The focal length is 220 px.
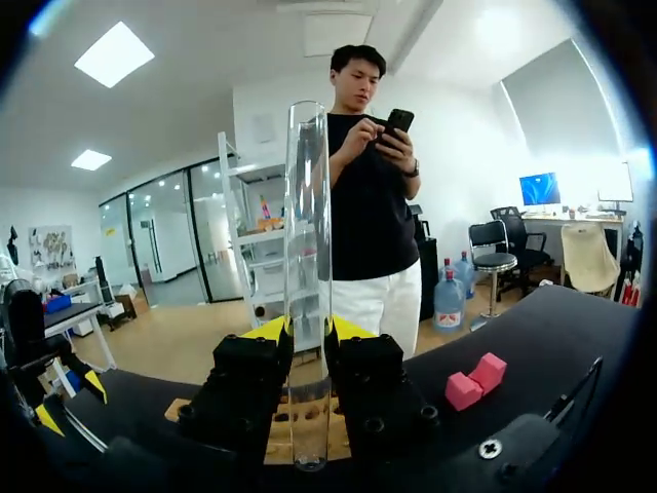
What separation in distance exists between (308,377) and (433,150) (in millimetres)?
2379

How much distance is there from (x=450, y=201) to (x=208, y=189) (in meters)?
3.305

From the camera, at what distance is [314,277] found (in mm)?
96

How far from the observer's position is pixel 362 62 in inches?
21.29

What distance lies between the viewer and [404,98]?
1809 mm

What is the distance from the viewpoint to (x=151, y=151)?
252.8 centimetres

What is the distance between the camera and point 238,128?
1.792 metres

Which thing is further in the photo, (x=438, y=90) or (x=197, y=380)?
(x=438, y=90)

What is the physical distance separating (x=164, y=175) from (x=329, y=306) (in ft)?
13.003

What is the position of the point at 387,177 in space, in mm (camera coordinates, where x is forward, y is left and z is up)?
(650, -232, 198)

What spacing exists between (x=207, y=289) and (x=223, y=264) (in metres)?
0.504

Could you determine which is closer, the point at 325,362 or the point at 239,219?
the point at 325,362

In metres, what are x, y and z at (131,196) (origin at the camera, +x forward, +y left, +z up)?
(3.030, 3.541, 0.818)

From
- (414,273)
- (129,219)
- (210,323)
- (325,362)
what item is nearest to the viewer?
(325,362)

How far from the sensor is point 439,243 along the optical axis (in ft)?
6.301

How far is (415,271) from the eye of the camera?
708mm

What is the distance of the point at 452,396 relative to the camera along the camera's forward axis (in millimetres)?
179

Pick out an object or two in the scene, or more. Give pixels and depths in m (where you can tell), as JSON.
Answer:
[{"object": "wooden rack", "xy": [337, 439]}, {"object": "test tube", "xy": [306, 257], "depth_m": 0.098}]
